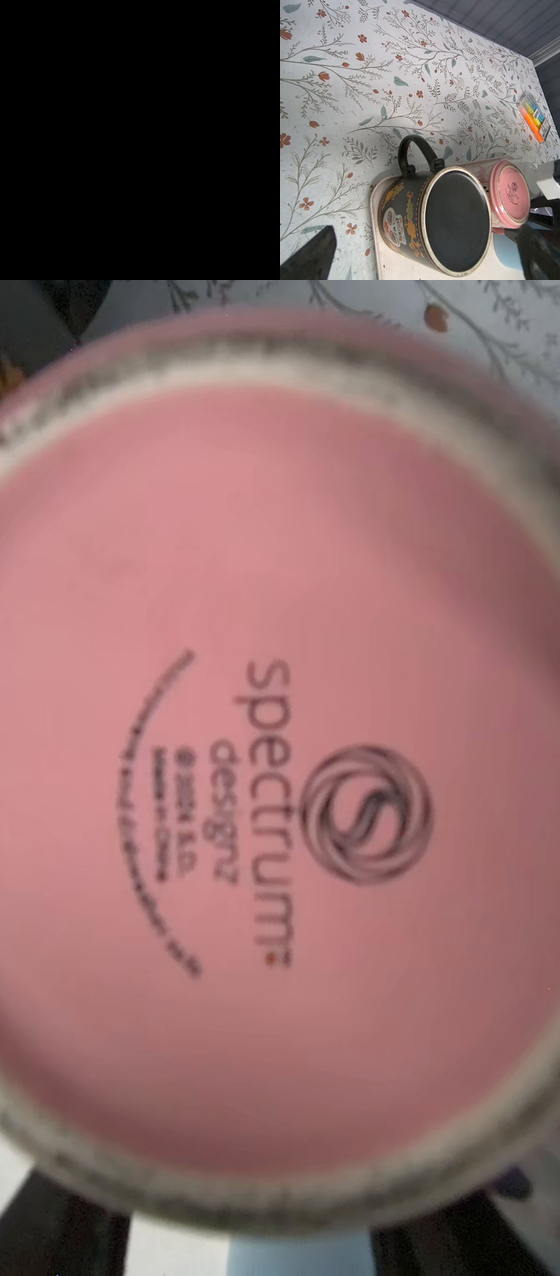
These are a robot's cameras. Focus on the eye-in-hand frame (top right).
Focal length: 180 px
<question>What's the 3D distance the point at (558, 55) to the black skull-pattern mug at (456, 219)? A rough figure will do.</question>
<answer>Roughly 83 centimetres in a straight line.</answer>
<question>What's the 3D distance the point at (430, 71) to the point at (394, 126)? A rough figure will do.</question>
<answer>Roughly 16 centimetres in a straight line.</answer>
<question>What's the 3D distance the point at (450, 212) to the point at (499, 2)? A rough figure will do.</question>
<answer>Roughly 58 centimetres in a straight line.</answer>
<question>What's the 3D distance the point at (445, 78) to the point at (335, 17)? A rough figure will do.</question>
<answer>Roughly 24 centimetres in a straight line.</answer>
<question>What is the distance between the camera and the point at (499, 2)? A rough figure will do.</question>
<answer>Roughly 51 centimetres.</answer>
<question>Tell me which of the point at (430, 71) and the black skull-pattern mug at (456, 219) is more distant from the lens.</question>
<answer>I think the point at (430, 71).</answer>
